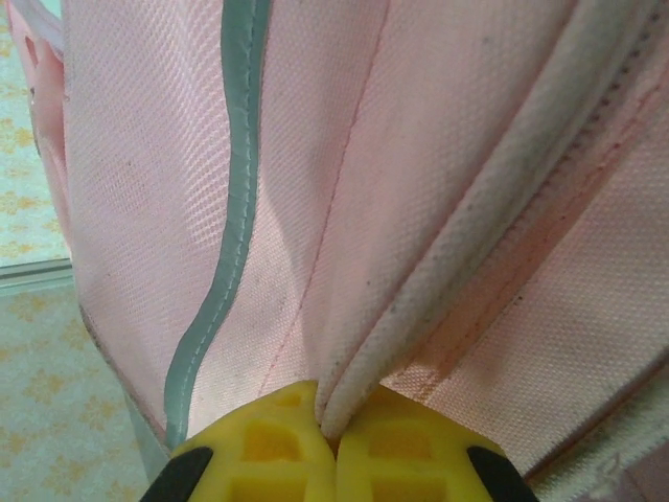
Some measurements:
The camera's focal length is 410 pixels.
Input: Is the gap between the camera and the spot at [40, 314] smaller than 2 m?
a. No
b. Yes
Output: b
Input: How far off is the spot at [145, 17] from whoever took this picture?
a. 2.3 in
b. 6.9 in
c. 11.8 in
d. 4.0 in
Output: d
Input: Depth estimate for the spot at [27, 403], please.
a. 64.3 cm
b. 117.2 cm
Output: a
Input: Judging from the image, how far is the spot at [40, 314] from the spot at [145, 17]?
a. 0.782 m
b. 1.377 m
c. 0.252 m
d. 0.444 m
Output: a
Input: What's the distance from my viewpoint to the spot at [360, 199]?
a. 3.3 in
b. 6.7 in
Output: a
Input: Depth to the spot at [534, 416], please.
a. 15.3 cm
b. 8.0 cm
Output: b
